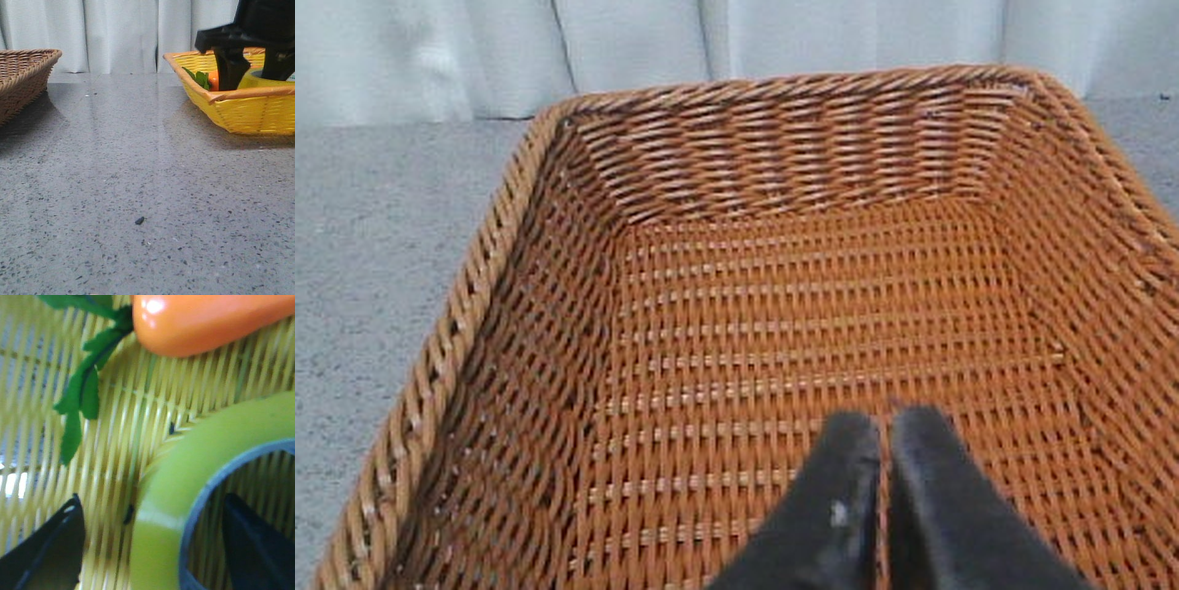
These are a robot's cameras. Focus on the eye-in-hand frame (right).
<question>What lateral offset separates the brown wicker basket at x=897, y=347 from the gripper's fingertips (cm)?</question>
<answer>Approximately 1.1 centimetres right.</answer>
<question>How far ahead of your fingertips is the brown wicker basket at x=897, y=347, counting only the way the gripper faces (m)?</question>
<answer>I'd say 0.246 metres.</answer>
